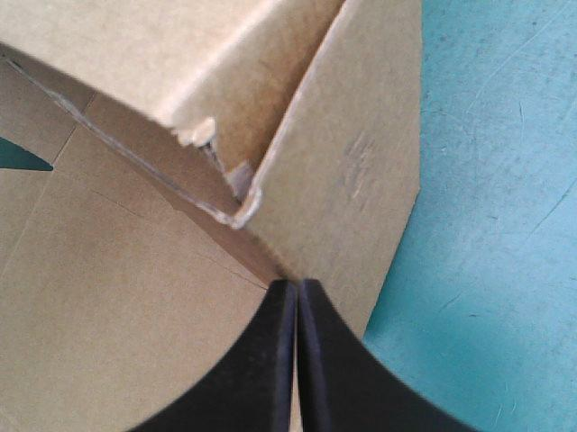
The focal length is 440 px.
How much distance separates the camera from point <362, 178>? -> 151 millimeters.
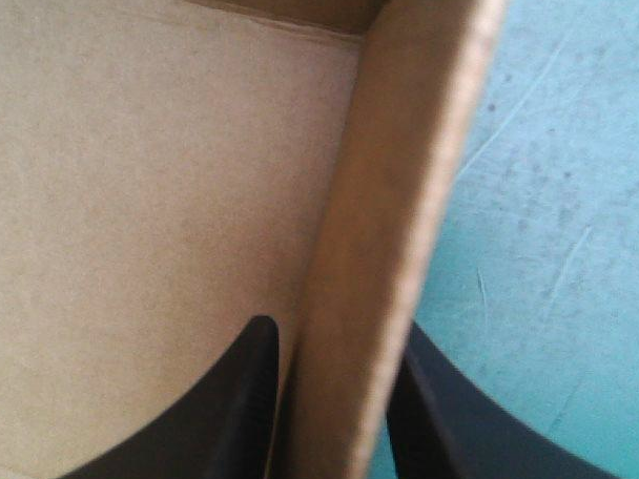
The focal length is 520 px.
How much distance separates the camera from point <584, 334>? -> 168 millimeters.
